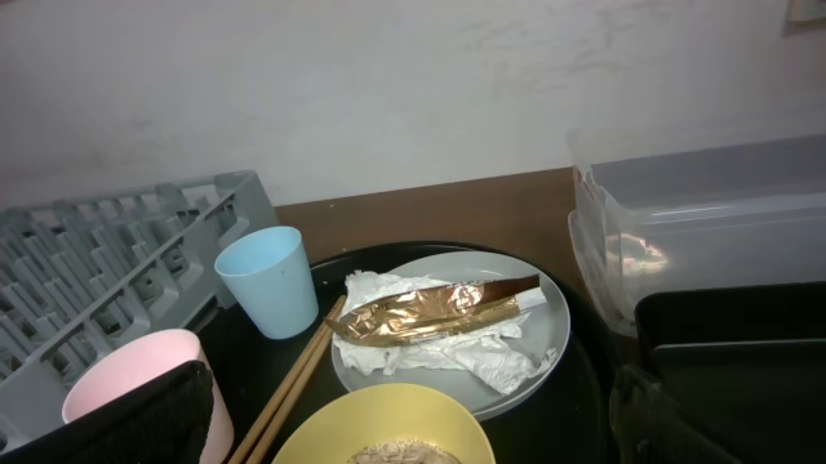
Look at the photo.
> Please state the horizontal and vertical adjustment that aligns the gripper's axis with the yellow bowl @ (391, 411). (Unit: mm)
You'd move 11 mm left and 127 mm down.
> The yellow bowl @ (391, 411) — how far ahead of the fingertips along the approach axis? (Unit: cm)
10.7 cm along the approach axis.
